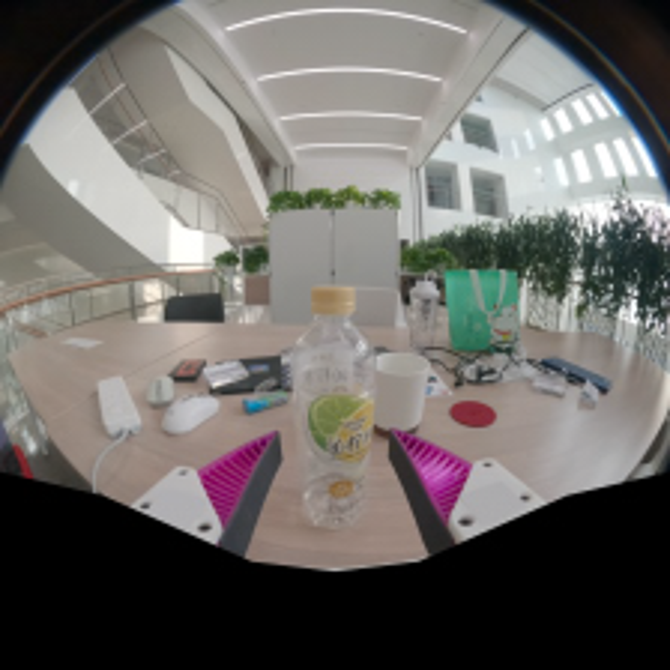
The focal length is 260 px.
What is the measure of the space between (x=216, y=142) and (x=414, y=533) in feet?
20.670

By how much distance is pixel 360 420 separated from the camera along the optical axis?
0.567 ft

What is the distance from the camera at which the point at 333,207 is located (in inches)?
119.85

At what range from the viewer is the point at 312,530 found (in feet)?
0.654

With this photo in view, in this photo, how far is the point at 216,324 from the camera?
1194 millimetres

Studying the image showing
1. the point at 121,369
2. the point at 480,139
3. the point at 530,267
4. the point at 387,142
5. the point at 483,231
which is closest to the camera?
the point at 121,369

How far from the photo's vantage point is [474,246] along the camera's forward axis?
4036 millimetres

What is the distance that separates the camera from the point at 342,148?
6.675m

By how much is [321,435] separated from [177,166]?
655.1 centimetres

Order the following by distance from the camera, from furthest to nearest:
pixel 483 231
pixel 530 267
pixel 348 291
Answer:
pixel 483 231, pixel 530 267, pixel 348 291

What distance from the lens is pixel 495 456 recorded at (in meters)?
0.281

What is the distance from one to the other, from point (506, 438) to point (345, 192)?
3.321 metres

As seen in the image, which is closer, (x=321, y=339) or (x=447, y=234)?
(x=321, y=339)

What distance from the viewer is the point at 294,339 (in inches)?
35.86

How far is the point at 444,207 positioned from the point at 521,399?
7.218m

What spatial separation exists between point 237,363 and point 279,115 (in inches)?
300.63

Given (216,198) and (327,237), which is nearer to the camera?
(327,237)

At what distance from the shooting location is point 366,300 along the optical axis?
117.3cm

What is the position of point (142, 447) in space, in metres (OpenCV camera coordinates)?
(-0.295, 0.174, 0.286)

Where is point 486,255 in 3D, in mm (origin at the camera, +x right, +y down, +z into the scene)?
(2537, -1310, 3742)

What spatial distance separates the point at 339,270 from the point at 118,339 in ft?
8.385

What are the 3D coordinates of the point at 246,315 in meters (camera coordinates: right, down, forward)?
(-1.250, -0.255, 3.555)

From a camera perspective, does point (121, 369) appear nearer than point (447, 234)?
Yes
